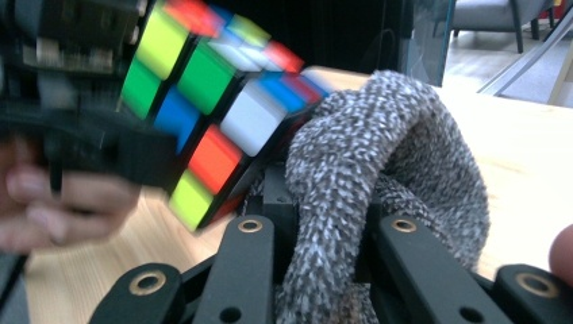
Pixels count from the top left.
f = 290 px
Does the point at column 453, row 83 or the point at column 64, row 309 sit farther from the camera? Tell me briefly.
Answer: My answer is the point at column 453, row 83.
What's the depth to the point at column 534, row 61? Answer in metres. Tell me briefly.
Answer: About 1.576 m from the camera.
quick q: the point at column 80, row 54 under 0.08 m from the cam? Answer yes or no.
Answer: no
